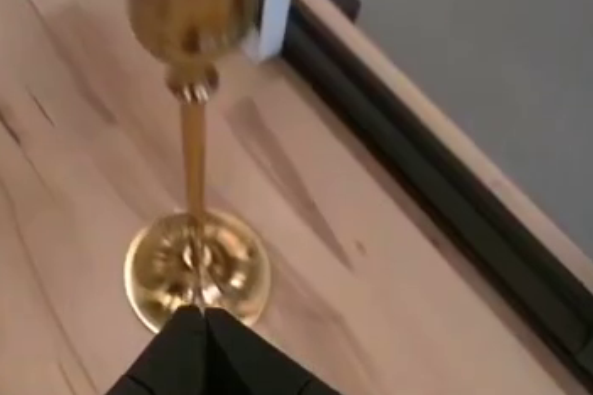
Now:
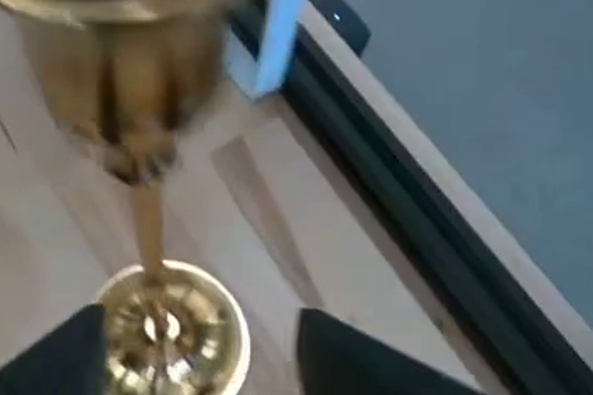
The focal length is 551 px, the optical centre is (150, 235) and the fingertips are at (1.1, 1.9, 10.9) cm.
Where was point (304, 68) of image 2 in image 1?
[303, 33]
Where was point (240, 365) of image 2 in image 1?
[265, 291]
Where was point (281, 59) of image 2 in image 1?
[279, 28]
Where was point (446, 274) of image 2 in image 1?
[439, 199]
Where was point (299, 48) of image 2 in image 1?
[297, 17]
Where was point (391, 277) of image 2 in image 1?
[391, 207]
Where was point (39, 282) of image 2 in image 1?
[85, 234]
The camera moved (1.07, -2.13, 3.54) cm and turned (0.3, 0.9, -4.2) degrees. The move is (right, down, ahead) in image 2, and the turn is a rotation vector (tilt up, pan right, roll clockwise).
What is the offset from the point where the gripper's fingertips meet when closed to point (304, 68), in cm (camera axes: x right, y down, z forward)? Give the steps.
In image 1: (303, 33)
Lens distortion: small
With the camera's turn undone = (303, 33) rotated by (-0.3, -0.9, 4.2) degrees = (308, 48)
Parallax in y = 48 - 68 = -20 px
Pixels from centre = 48 - 235 = -187 px
Depth = (focal length * move down - pixels from centre * move ahead) / parallax = (551 * (-2.13) - (-187) * 3.54) / (-20) = (-1173.63 - (-661.98)) / (-20) = -511.65 / (-20) = 25.6 cm
Right of the camera = (x - centre x) * depth / focal length = (304 - 150) * 25.6 / 551 = 7.2 cm
Down from the camera = (y - centre y) * depth / focal length = (68 - 235) * 25.6 / 551 = -7.8 cm
From the fingertips = (right, down, depth) - fingertips = (7.2, -7.8, 25.6) - (1.1, 1.9, 10.9) = (6.1, -9.7, 14.7) cm
Is that point where the fingertips would close? no
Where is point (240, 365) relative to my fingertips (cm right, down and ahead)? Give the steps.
In image 1: (265, 291)
Lens distortion: small
With the camera's turn undone = (265, 291) rotated by (-0.3, -0.9, 4.2) degrees = (252, 302)
Parallax in y = 302 - 365 = -63 px
Pixels from centre = 302 - 235 = 67 px
Depth = (focal length * move down - pixels from centre * move ahead) / parallax = (551 * (-2.13) - 67 * 3.54) / (-63) = (-1173.63 - 237.18) / (-63) = -1410.81 / (-63) = 22.4 cm
Right of the camera = (x - centre x) * depth / focal length = (240 - 150) * 22.4 / 551 = 3.7 cm
Down from the camera = (y - centre y) * depth / focal length = (365 - 235) * 22.4 / 551 = 5.3 cm
From the fingertips = (right, down, depth) - fingertips = (3.7, 5.3, 22.4) - (1.1, 1.9, 10.9) = (2.6, 3.4, 11.5) cm
Is that point where the fingertips would close? no
